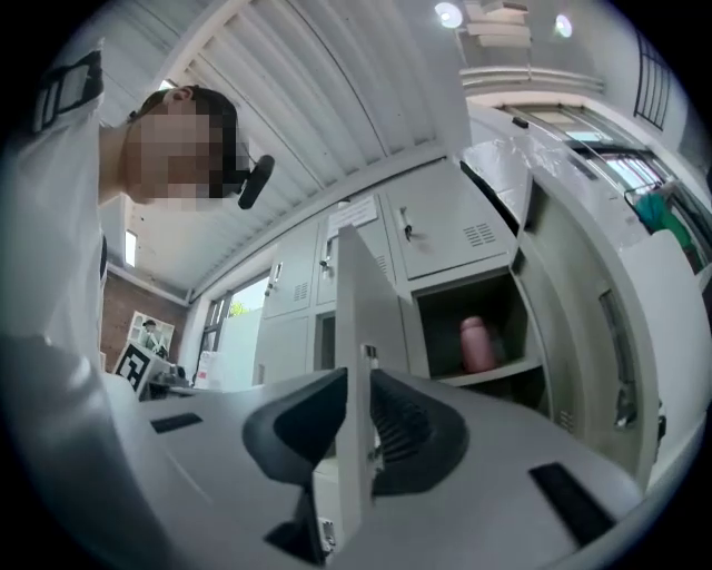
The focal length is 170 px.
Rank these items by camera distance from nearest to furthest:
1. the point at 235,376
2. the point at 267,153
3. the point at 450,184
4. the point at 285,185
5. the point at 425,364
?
the point at 425,364, the point at 450,184, the point at 267,153, the point at 285,185, the point at 235,376

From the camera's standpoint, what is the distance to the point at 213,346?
2.315m

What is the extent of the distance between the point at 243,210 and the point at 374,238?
2.030 meters

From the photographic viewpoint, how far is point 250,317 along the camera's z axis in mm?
2060

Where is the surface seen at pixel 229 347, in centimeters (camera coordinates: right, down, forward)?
(-192.6, 93.3, 206.4)

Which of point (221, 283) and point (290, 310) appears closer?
point (290, 310)

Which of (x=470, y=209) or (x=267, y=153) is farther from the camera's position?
(x=267, y=153)

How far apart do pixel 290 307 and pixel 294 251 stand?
0.934 ft

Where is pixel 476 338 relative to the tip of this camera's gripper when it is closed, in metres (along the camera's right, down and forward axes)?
(0.295, 0.077, 0.242)

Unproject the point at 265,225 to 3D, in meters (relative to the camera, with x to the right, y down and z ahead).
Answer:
(-1.217, -0.787, 1.959)

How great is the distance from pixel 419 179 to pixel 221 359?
6.532 feet

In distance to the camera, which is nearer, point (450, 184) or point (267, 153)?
point (450, 184)

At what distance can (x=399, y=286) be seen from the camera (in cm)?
41.2

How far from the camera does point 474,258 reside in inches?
13.61

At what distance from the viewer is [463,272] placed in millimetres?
349

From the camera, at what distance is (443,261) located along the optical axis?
15.02 inches

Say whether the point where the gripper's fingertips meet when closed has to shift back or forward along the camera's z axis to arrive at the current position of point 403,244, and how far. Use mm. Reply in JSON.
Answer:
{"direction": "forward", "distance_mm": 350}

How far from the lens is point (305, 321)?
1.698 feet

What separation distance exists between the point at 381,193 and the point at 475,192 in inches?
13.45

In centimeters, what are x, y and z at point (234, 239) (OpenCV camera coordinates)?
(-181.8, -67.0, 208.2)

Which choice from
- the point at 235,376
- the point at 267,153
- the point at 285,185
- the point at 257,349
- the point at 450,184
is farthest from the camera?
the point at 235,376

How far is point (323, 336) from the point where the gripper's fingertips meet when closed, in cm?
42.4

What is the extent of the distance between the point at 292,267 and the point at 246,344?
1880 millimetres

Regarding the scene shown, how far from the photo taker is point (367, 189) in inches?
58.11

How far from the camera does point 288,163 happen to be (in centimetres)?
133.8

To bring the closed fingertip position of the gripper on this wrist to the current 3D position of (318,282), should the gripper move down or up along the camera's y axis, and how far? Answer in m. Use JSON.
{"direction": "up", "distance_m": 0.065}

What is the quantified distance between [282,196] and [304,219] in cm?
38.0
